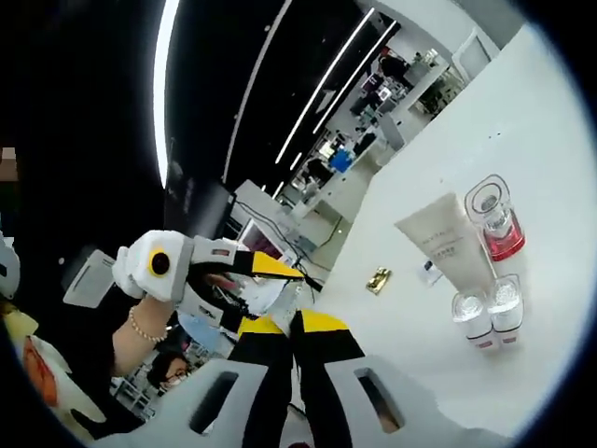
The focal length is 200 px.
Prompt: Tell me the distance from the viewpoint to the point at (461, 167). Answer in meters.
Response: 0.352 meters

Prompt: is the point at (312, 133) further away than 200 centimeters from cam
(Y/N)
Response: Y

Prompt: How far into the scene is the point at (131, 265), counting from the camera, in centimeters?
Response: 14.7 centimeters

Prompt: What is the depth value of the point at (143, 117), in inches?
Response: 54.7 inches

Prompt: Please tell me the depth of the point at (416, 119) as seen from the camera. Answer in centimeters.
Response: 169.6 centimeters

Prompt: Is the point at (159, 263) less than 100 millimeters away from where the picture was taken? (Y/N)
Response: N

